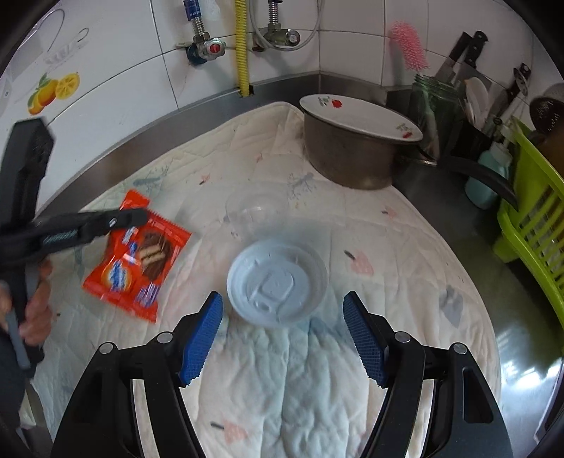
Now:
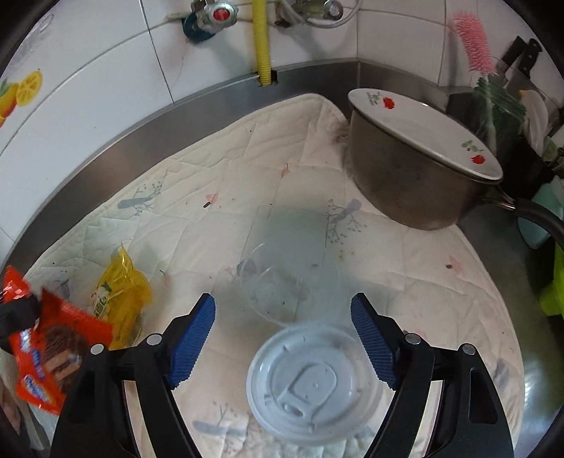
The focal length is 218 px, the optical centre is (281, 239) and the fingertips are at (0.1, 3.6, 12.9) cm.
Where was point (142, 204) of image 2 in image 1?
[152, 183]
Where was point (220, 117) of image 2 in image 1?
[212, 120]
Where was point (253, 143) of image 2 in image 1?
[236, 139]
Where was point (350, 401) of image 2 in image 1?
[306, 300]
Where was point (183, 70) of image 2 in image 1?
[186, 85]
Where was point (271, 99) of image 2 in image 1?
[249, 106]
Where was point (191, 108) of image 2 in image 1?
[191, 113]
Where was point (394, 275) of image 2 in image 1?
[337, 217]
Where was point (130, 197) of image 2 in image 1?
[144, 177]
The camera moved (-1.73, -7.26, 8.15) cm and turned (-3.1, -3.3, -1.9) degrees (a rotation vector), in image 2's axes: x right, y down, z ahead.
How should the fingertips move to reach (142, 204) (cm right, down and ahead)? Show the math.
Match in image 1: (152, 183)
Lens distortion: too large to triangulate
Estimated depth ≈ 23.1 cm
Right of the camera ≈ -17.5 cm
Down from the camera ≈ -4.5 cm
Offset = (right, down, depth) − fingertips = (-17.5, -4.5, 23.1) − (0.1, 3.6, 12.9) = (-17.6, -8.1, 10.2) cm
Would the fingertips close on that exact spot? no
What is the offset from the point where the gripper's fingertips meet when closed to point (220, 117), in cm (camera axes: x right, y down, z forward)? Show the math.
Match in image 1: (212, 120)
Lens distortion: too large to triangulate
Estimated depth ≈ 23.0 cm
Right of the camera ≈ -7.4 cm
Down from the camera ≈ -15.0 cm
Offset = (right, down, depth) − fingertips = (-7.4, -15.0, 23.0) − (0.1, 3.6, 12.9) = (-7.5, -18.6, 10.1) cm
Would the fingertips close on that exact spot? no
